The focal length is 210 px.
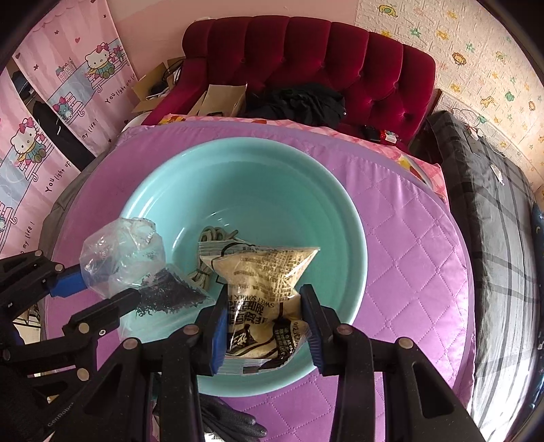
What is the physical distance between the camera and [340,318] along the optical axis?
0.530 feet

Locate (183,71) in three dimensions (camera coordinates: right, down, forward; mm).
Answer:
(-435, -844, 761)

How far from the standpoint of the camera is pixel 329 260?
0.22 m

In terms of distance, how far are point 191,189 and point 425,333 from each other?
38.6 centimetres

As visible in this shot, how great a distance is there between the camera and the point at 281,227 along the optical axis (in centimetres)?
27.8

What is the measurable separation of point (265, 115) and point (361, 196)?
60.1cm

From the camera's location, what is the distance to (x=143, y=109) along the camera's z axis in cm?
80.3

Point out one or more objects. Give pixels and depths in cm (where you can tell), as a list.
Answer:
- coiled green cord (213, 235)
- plaid bed (493, 211)
- beige printed snack packet (262, 289): 10.6 cm
- purple quilted cover (408, 245): 26.4 cm
- basin (306, 190): 23.1 cm

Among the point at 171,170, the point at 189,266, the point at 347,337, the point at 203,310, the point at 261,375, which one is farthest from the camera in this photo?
the point at 189,266

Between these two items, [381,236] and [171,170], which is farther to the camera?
[381,236]

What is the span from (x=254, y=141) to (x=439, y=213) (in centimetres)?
32.8

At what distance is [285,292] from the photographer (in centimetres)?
10.5

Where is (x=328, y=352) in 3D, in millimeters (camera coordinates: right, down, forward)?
(23, 45, 70)

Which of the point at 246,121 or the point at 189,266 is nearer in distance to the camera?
the point at 189,266

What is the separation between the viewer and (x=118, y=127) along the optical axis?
100.2 cm

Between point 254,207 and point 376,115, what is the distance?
91.3 cm

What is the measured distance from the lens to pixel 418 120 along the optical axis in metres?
0.72

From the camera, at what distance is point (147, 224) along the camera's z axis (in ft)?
0.36
